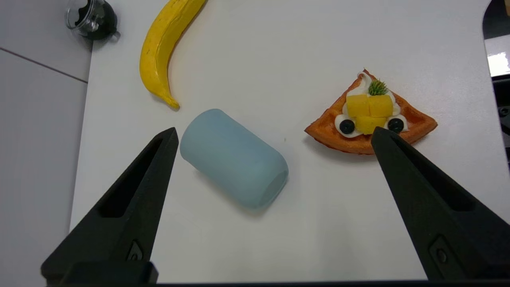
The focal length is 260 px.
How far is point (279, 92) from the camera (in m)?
0.32
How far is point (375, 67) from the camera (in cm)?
27.4
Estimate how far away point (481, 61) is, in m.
0.24
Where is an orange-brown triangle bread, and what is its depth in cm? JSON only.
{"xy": [422, 124], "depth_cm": 21.6}
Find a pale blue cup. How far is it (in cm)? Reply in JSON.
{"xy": [225, 152], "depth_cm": 25.5}
